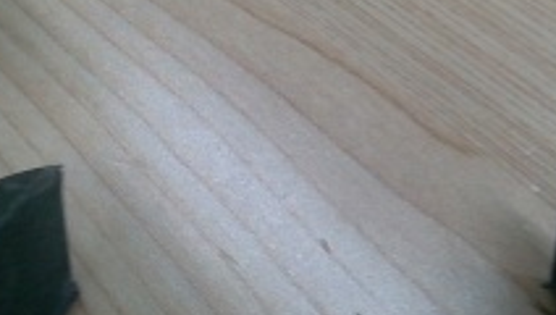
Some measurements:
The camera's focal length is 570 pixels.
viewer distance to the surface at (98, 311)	0.10m
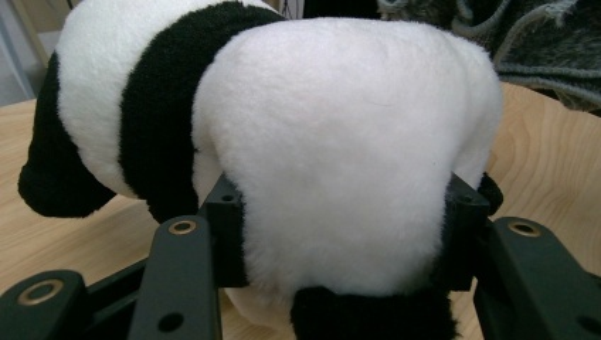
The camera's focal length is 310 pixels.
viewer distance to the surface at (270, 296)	0.08m
